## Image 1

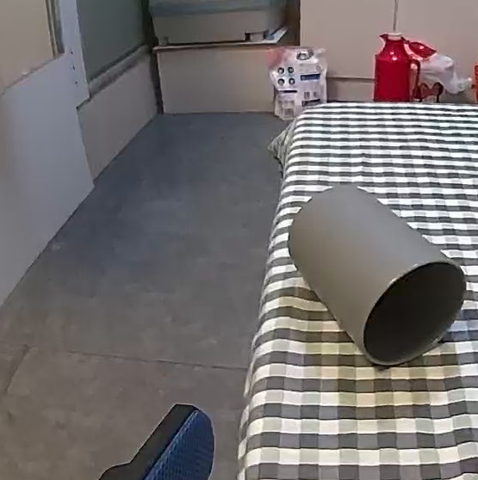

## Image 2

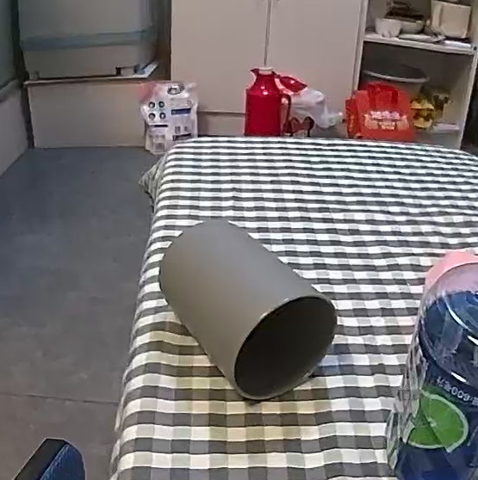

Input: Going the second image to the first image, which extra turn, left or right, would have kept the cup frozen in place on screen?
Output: Right
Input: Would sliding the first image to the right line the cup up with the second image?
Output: No
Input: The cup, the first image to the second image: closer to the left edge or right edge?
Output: Left edge
